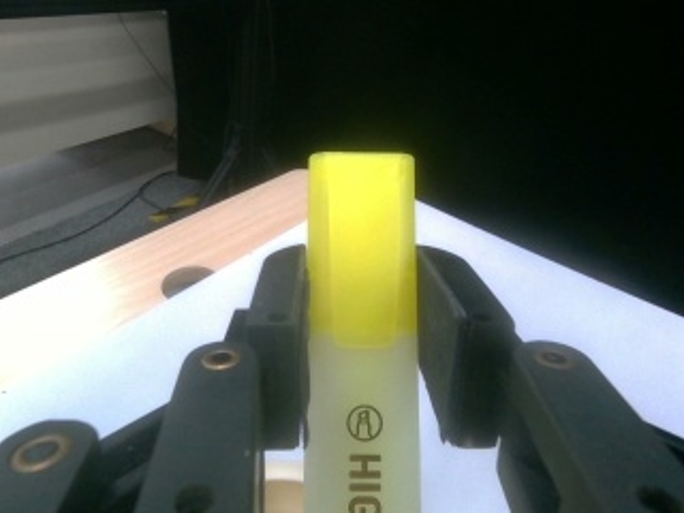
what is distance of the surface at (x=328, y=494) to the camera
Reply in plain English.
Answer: The depth of the surface at (x=328, y=494) is 8.2 centimeters.
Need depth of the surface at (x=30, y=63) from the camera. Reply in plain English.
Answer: From the lens, the surface at (x=30, y=63) is about 119.2 centimeters away.
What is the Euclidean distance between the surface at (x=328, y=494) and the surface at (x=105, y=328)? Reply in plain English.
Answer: Between the surface at (x=328, y=494) and the surface at (x=105, y=328), the distance is 30.3 centimeters.
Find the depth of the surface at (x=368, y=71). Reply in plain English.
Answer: By my estimate, the surface at (x=368, y=71) is 106.8 centimeters from the camera.
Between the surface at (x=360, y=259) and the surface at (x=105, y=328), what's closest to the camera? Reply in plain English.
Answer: Measured from the camera, the closer of the surface at (x=360, y=259) and the surface at (x=105, y=328) is the surface at (x=360, y=259).
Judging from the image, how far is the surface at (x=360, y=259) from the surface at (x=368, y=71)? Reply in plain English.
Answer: The surface at (x=368, y=71) lies at a distance from the surface at (x=360, y=259) of about 107.1 centimeters.
